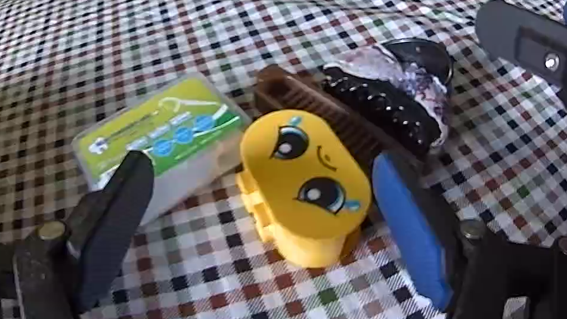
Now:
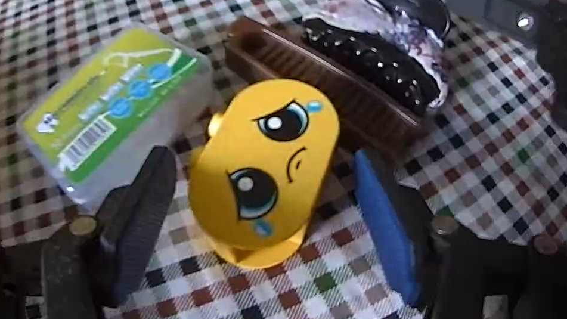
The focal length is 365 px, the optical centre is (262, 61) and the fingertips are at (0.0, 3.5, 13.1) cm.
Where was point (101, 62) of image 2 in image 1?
[156, 103]
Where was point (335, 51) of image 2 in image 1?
[350, 96]
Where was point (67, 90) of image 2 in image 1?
[120, 122]
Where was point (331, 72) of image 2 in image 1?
[345, 116]
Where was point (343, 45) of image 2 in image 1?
[357, 90]
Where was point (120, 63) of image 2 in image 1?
[172, 107]
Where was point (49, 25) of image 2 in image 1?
[98, 63]
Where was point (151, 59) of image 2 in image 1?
[200, 109]
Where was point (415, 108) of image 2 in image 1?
[418, 148]
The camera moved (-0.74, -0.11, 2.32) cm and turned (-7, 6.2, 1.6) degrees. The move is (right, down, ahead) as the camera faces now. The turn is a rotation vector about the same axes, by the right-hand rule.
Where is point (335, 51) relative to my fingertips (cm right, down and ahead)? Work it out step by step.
Match in image 1: (350, 96)
Lens distortion: small
Corrected for the turn = (350, 96) rotated by (7, -6.2, -1.6) degrees = (309, 49)
Parallax in x = 309 − 335 = -26 px
Pixels from centre = 309 − 262 = 47 px
Depth = (focal length × move right − pixels from centre × move ahead) ÷ parallax = (365 × (-0.74) − 47 × 2.32) ÷ (-26) = (-270.1 − 109.04) ÷ (-26) = -379.14 ÷ (-26) = 14.6 cm
Right of the camera = (x − centre x) × depth ÷ focal length = (335 − 262) × 14.6 ÷ 365 = 2.9 cm
Down from the camera = (y − centre y) × depth ÷ focal length = (51 − 61) × 14.6 ÷ 365 = -0.4 cm
From the fingertips = (right, down, depth) − fingertips = (2.9, -0.4, 14.6) − (0.0, 3.5, 13.1) = (2.9, -3.9, 1.5) cm
Is that point where the fingertips would close? no
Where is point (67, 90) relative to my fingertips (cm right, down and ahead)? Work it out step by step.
Match in image 1: (120, 122)
Lens distortion: too large to triangulate
Depth by eye ≈ 13.4 cm
Right of the camera ≈ -8.0 cm
Down from the camera ≈ 1.2 cm
From the fingertips = (right, down, depth) − fingertips = (-8.0, 1.2, 13.4) − (0.0, 3.5, 13.1) = (-8.0, -2.3, 0.3) cm
Is that point where the fingertips would close? no
